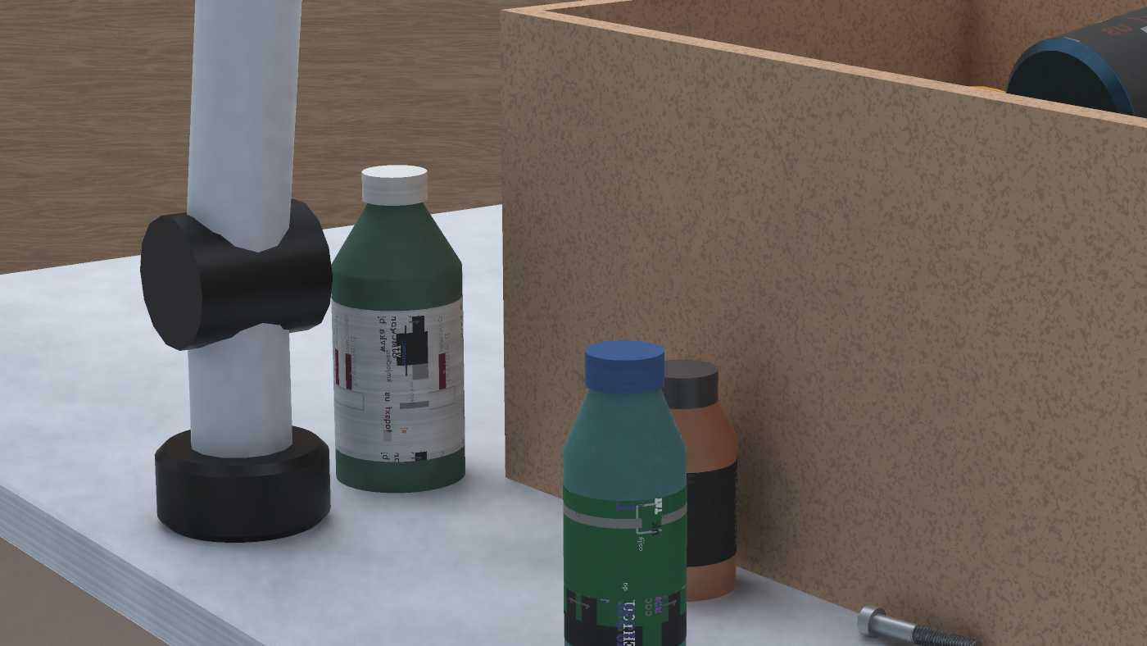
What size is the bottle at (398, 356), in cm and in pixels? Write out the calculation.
Physical size ≈ 15.0 cm
Edge pixels: (394, 165), (401, 492)
Apparent size = √((401 - 394)² + (492 - 165)²) = 327 px
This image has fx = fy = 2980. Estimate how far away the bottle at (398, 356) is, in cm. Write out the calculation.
Distance from the camera = focal length × physical size / apparent size = 2980 × 15.0 / 327 = 136.7 cm
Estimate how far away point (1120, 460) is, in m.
1.083
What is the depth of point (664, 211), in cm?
127.1
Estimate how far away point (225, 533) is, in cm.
129.9
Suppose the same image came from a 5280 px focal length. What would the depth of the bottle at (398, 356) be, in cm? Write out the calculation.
Distance from the camera = focal length × physical size / apparent size = 5280 × 15.0 / 327 = 242.2 cm
